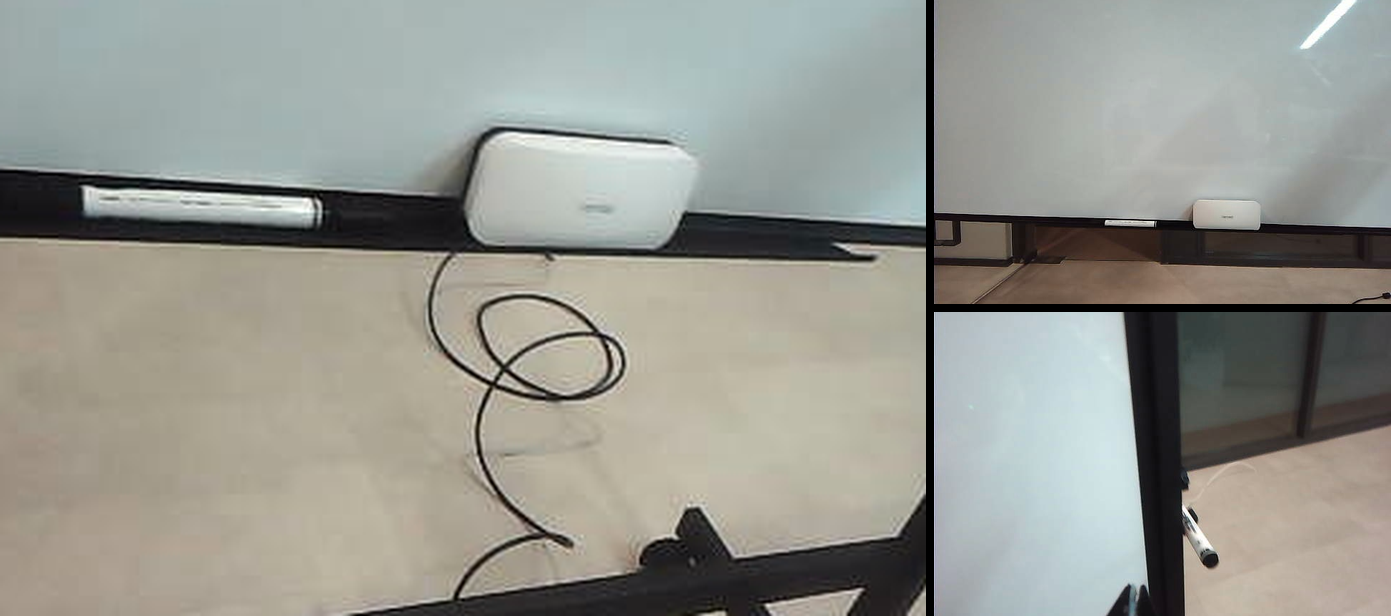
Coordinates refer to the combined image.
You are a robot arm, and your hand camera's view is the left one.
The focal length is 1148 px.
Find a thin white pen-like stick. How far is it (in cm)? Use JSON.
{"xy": [203, 203], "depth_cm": 53.1}
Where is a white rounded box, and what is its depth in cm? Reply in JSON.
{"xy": [579, 191], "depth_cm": 59.5}
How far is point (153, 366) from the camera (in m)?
1.441
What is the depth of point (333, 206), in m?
0.566
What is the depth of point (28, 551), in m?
1.163
